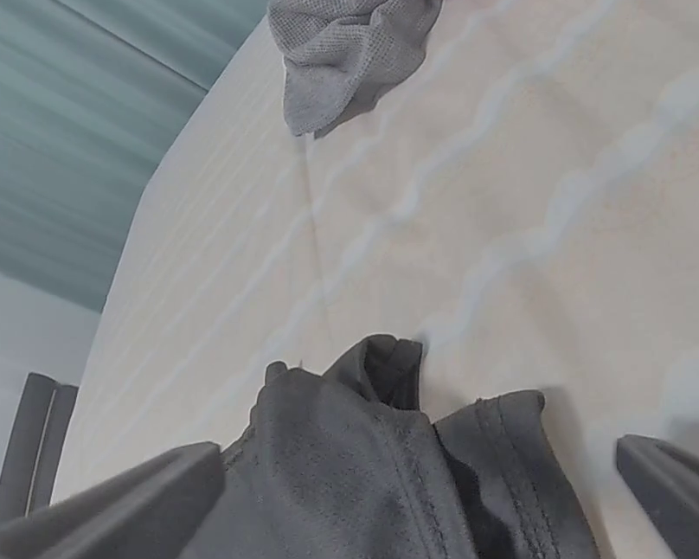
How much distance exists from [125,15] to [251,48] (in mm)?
735

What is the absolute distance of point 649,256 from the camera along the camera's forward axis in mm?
116

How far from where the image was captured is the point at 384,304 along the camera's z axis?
0.21 metres

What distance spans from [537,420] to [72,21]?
72.41 inches

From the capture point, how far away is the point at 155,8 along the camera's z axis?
132.3cm

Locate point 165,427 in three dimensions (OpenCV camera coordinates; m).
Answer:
(-0.172, 0.138, 0.404)

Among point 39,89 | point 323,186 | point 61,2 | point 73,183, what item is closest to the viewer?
point 323,186

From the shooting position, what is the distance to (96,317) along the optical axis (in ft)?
8.26

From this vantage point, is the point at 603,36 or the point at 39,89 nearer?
the point at 603,36

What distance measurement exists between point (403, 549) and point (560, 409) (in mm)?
62

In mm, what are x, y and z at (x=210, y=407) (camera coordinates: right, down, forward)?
(-106, 97, 335)

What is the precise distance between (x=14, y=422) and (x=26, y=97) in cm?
153.5

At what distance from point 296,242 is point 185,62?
150.2 cm

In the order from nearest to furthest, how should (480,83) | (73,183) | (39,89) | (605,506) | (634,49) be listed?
1. (605,506)
2. (634,49)
3. (480,83)
4. (39,89)
5. (73,183)

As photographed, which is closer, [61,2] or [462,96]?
[462,96]

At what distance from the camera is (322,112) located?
0.32m

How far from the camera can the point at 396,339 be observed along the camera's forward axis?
178mm

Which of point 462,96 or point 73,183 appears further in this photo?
point 73,183

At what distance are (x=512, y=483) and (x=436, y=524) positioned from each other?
2.4 cm

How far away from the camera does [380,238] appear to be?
0.764 feet

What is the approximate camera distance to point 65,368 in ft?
7.39

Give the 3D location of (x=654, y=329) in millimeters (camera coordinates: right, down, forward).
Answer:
(84, 16, 108)

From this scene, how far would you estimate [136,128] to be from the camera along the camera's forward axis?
1669 millimetres
